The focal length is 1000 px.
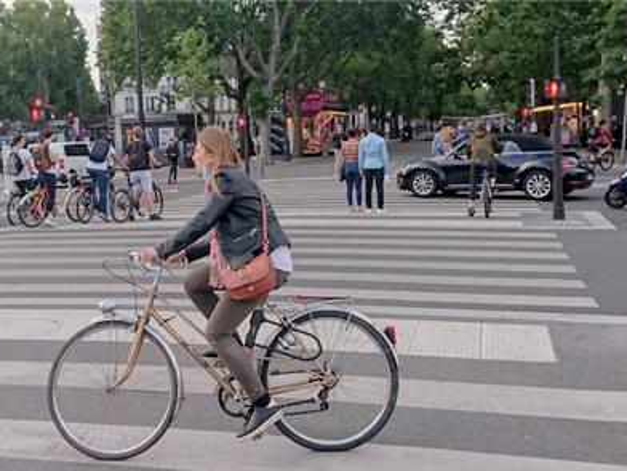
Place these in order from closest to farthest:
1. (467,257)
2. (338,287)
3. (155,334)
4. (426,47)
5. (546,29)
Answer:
(155,334) → (338,287) → (467,257) → (546,29) → (426,47)

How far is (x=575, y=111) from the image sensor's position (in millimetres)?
60022

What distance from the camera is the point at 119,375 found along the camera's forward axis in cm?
505

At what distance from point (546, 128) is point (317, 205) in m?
46.2

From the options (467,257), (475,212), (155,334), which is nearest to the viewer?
(155,334)

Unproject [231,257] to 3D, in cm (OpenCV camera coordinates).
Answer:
(-40, 10, 476)

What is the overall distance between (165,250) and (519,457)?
6.60 feet

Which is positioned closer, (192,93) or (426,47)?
(192,93)

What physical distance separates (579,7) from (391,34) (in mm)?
10417

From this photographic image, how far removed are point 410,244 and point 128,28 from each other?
40.6 metres

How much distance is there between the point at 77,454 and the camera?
16.6 ft

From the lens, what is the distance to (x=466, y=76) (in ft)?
221

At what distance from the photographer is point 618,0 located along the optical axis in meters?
34.8

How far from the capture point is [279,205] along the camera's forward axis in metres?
21.0

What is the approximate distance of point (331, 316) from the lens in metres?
4.98

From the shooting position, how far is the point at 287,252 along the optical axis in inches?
195

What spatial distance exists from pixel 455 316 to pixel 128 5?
4497 centimetres

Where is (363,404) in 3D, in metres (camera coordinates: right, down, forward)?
(0.26, 0.87, 5.18)

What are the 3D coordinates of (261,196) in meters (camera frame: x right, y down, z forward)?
(-0.25, -0.19, 4.82)

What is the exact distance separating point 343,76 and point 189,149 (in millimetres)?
16925

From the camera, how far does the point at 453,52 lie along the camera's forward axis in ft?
220

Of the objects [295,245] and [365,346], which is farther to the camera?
[295,245]

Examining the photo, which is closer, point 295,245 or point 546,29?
point 295,245
